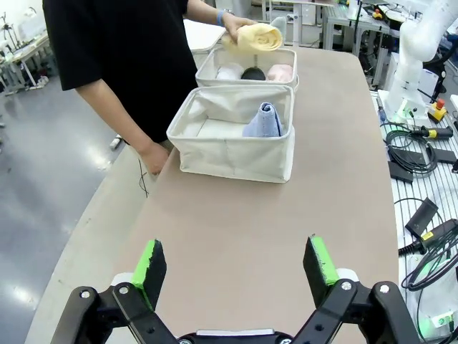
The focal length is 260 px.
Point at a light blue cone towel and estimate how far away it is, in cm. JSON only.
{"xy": [265, 125], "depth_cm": 49.3}
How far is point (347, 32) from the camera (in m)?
2.369
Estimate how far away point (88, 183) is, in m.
1.909
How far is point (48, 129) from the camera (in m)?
2.538
